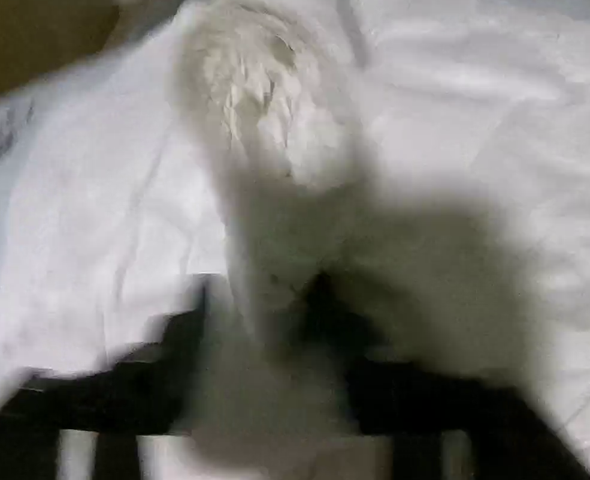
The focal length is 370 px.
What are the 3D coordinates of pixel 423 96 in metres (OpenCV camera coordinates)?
(0.091, -0.097, 0.229)

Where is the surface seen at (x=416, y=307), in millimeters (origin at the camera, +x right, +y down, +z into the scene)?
(58, 33, 166)

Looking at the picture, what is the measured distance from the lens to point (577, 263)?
0.514ft

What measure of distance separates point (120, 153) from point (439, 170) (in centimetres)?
22.6

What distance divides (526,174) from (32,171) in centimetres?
38.8

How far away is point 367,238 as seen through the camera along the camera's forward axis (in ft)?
0.61

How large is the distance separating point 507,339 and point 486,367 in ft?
0.06

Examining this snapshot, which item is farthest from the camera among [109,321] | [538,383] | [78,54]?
[78,54]

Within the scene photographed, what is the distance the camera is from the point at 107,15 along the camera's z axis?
3.840ft

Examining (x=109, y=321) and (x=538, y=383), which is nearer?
(x=538, y=383)

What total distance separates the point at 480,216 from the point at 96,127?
301mm

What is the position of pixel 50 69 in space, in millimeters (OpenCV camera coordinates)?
(-757, -511, 850)

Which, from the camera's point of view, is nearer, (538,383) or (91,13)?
(538,383)

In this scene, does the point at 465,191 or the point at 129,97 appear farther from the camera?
the point at 129,97

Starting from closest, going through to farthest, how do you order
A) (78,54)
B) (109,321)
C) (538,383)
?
(538,383) < (109,321) < (78,54)

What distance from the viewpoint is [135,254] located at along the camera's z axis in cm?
20.4

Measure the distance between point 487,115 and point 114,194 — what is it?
26.4cm

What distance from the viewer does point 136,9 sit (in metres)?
1.22

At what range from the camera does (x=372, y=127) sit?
0.22 metres

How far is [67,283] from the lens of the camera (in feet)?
0.66

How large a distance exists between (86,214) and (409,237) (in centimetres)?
21.0

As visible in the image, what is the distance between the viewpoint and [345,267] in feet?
0.59

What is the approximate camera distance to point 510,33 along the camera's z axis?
0.25 meters
